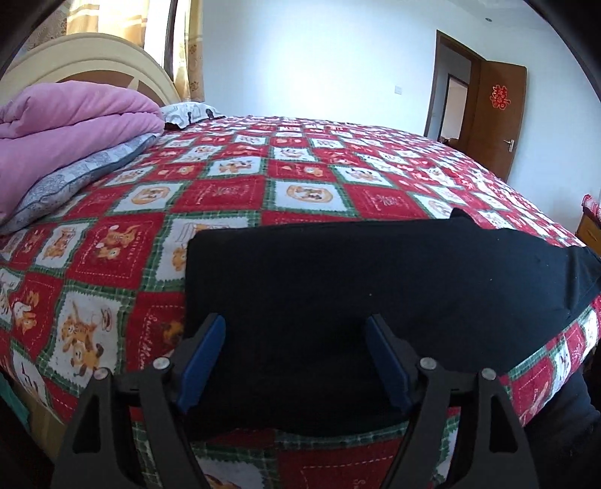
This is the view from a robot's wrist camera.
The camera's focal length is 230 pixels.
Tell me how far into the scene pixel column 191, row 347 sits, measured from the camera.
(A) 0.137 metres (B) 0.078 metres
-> B
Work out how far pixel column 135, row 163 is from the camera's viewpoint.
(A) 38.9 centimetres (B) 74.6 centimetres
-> A
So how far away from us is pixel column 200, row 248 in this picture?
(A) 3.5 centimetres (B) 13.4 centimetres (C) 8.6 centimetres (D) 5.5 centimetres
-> B
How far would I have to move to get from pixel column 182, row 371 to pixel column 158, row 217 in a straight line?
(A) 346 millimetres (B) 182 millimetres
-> B
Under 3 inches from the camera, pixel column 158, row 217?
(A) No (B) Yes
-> A
